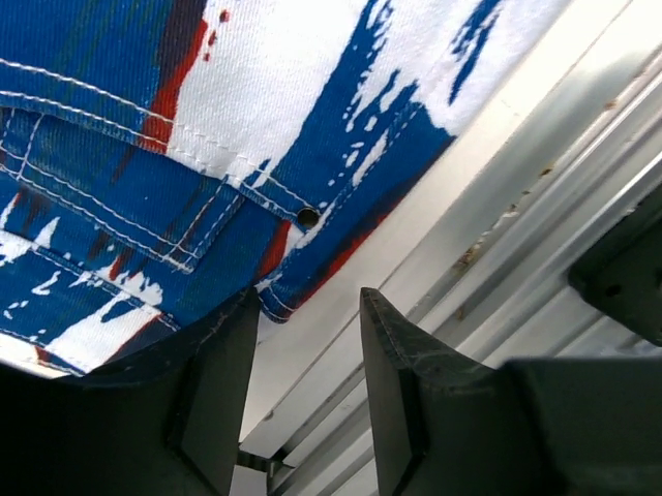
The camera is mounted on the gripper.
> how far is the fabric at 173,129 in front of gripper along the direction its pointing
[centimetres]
1.8 cm
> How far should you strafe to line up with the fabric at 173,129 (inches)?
Left: 1.5 in
